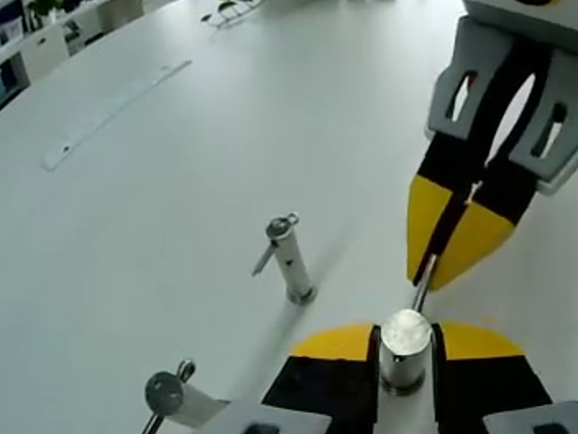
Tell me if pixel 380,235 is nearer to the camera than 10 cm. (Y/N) N
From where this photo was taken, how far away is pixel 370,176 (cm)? 27.2 cm
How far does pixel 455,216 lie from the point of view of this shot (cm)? 13.8 cm
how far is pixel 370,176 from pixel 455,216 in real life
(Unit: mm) 139 mm
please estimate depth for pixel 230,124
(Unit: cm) 36.1 cm
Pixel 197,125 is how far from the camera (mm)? 370 mm
